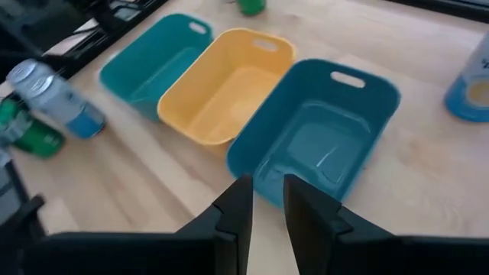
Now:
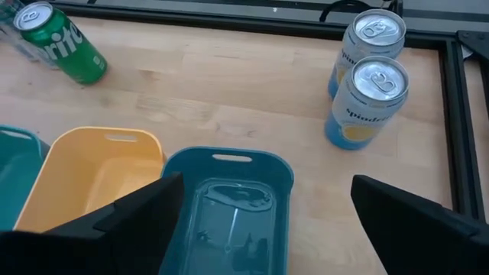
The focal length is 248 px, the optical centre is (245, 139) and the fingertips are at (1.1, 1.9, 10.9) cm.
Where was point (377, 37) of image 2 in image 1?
out of view
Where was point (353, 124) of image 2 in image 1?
[484, 79]
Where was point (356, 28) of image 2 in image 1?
out of view
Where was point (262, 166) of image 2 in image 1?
[372, 94]
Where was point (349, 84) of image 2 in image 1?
out of view
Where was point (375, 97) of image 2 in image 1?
out of view
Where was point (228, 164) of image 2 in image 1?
[341, 88]
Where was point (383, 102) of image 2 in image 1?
out of view
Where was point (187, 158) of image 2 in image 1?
[309, 69]
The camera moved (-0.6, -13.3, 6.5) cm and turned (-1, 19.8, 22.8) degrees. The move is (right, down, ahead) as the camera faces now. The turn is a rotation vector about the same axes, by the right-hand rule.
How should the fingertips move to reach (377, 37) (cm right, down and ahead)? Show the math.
Match in image 1: out of view, so can't triangulate
Depth ≈ 26.8 cm
Right of the camera ≈ 14.5 cm
Down from the camera ≈ -11.1 cm
From the fingertips = (right, down, depth) − fingertips = (14.5, -11.1, 26.8) − (1.1, 1.9, 10.9) = (13.4, -13.0, 15.9) cm
Is that point where the fingertips would close? no
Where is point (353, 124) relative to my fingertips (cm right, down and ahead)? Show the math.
Match in image 1: (484, 79)
Lens distortion: small
Without the rotation = (484, 79) rotated by (1, -19.8, -22.8) degrees = (327, 30)
Parallax in y = 30 − 124 = -94 px
Pixels from centre = 30 − 139 = -109 px
Depth = (focal length × move down − pixels from centre × move ahead) ÷ parallax = (248 × (-13.3) − (-109) × 6.5) ÷ (-94) = (-3298.4 − (-708.5)) ÷ (-94) = -2589.9 ÷ (-94) = 27.6 cm
Right of the camera = (x − centre x) × depth ÷ focal length = (353 − 245) × 27.6 ÷ 248 = 12.0 cm
Down from the camera = (y − centre y) × depth ÷ focal length = (124 − 139) × 27.6 ÷ 248 = -1.7 cm
From the fingertips = (right, down, depth) − fingertips = (12.0, -1.7, 27.6) − (1.1, 1.9, 10.9) = (10.9, -3.6, 16.7) cm
Is that point where the fingertips would close? no
